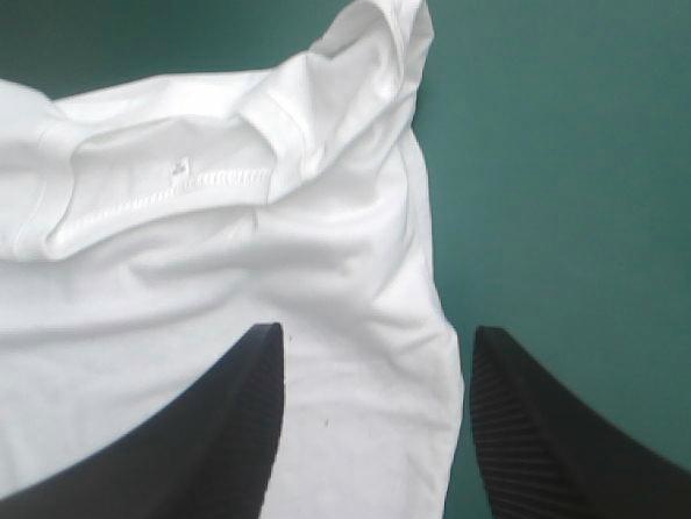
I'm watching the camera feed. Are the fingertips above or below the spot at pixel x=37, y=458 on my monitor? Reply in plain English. The fingertips appear above the spot at pixel x=37, y=458 in the picture.
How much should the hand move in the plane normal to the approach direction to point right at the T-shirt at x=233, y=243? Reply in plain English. Go 81 millimetres to the left and 58 millimetres down.
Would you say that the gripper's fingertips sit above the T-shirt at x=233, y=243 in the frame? No.
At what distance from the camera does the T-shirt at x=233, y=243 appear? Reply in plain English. Estimated at 328 millimetres.
